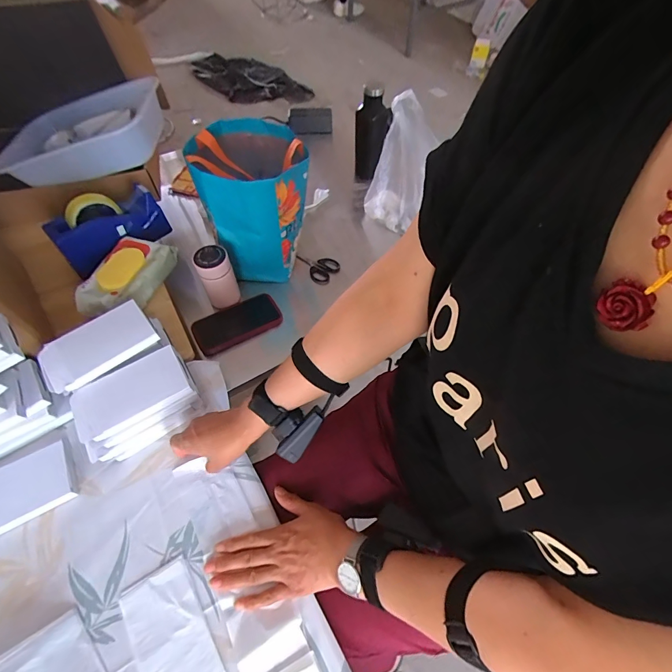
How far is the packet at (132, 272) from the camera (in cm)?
69.2
